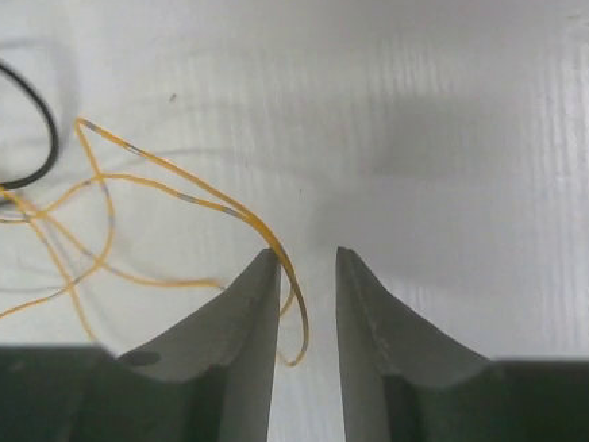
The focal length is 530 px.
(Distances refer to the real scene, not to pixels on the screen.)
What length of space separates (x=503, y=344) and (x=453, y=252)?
0.03 meters

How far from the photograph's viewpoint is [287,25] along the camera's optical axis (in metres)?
0.17

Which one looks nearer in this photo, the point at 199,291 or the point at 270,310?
the point at 270,310

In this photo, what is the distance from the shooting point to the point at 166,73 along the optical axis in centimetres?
18.4

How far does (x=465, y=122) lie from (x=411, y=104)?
1.7 cm

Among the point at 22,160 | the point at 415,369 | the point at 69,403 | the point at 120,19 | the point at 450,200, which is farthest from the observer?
the point at 22,160

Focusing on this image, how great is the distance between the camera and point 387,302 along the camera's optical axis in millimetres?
105

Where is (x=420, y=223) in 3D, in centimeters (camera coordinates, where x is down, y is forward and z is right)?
(0.1, 16.8, 4.0)

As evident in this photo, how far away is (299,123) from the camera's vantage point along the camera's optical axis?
0.17 meters

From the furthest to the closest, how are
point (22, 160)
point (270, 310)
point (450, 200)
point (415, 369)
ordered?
point (22, 160) > point (450, 200) > point (270, 310) > point (415, 369)

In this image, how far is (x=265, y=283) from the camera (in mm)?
121

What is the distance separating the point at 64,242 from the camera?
0.714ft

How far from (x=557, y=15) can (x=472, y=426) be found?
13.8 centimetres

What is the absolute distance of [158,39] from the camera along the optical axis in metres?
0.18

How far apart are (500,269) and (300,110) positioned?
81 mm

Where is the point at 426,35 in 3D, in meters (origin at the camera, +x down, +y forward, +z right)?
(-0.055, 0.154, 0.039)

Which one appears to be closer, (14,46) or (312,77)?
(312,77)

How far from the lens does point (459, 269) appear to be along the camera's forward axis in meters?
0.17

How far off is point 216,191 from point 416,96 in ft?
0.25

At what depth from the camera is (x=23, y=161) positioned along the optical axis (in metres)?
0.21

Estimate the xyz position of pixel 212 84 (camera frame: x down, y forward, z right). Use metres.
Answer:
(-0.047, 0.180, -0.028)

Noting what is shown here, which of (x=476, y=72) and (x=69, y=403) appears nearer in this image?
(x=69, y=403)

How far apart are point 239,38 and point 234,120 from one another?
27mm
